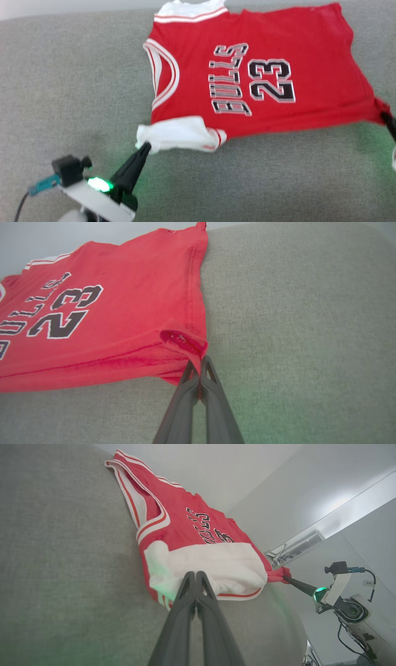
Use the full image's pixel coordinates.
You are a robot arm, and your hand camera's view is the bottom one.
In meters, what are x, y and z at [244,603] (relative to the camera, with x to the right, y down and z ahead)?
(0.085, 0.081, 0.286)

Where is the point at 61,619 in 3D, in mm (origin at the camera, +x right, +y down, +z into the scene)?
(-95, 41, 100)

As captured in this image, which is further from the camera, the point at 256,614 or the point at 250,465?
the point at 250,465

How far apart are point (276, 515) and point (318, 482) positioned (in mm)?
266

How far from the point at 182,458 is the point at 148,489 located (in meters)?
0.340

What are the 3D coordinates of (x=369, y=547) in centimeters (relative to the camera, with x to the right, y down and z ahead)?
(117.7, -9.1, 99.9)

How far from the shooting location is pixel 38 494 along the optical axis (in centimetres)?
13.0

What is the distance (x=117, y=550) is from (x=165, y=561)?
0.213ft

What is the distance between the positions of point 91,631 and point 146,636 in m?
0.044

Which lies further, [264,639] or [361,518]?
[361,518]

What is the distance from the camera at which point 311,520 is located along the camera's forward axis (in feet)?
3.936

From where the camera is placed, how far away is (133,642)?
12.4 cm

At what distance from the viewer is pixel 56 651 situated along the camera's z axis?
90 millimetres

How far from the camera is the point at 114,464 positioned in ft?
0.741

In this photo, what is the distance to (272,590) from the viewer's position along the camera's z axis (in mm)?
441

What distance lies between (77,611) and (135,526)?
0.116 m

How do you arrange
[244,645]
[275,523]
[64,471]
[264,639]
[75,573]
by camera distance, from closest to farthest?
[75,573] < [64,471] < [244,645] < [264,639] < [275,523]

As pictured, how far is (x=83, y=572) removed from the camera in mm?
123

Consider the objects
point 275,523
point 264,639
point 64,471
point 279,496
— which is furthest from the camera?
point 275,523

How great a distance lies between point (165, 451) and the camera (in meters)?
0.455

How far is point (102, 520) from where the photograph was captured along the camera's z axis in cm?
16.2

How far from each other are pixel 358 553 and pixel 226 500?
1.096 m

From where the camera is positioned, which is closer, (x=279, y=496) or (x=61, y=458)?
(x=61, y=458)
